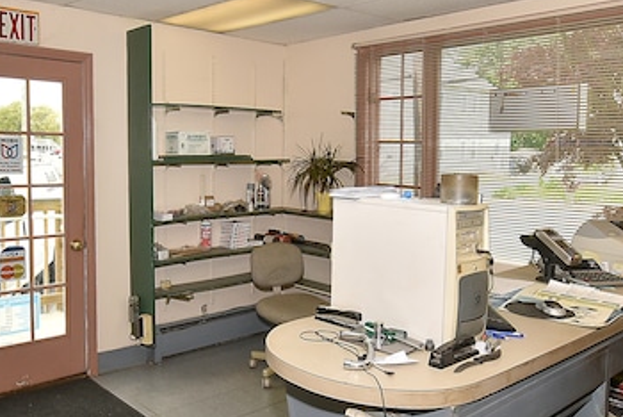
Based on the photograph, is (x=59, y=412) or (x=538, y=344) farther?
(x=59, y=412)

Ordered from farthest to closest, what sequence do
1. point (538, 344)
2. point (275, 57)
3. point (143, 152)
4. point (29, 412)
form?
point (275, 57) > point (143, 152) > point (29, 412) > point (538, 344)

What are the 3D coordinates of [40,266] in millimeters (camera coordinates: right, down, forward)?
(-1846, 391, 4057)

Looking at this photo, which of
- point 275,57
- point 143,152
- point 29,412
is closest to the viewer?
point 29,412

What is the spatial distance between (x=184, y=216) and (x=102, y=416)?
5.33ft

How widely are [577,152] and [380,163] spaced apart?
1.46m

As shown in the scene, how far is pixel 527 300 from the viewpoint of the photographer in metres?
2.50

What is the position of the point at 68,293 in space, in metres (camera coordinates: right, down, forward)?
(-1.71, 0.59, 4.20)

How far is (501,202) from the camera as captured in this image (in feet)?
13.9

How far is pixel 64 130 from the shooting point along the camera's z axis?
163 inches

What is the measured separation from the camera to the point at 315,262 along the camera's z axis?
5.35 metres

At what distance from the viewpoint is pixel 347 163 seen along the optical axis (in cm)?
491

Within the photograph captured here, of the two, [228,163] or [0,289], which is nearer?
[0,289]

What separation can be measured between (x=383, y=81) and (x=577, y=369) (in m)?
3.15

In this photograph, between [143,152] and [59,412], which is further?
[143,152]

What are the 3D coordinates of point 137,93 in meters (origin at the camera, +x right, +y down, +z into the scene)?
(-1.25, -0.82, 4.41)

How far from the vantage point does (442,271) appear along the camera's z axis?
175 cm

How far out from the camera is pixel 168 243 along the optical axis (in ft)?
16.0

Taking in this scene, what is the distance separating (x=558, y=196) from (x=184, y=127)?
8.99ft

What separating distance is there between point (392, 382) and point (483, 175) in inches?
117

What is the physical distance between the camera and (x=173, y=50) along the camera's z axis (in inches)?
188

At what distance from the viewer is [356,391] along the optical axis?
1.53 metres

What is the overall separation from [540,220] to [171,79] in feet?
9.26
